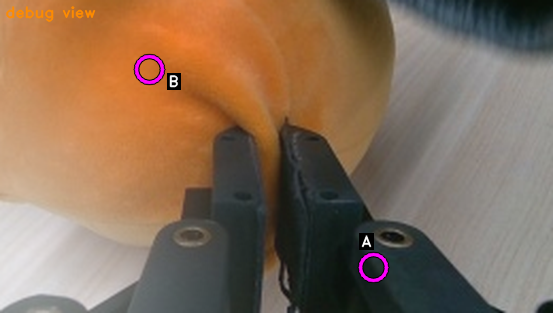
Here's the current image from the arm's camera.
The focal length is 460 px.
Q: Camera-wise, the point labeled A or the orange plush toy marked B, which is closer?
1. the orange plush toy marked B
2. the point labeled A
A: 2
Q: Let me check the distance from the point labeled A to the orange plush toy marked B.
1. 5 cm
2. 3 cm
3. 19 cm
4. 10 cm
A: 1
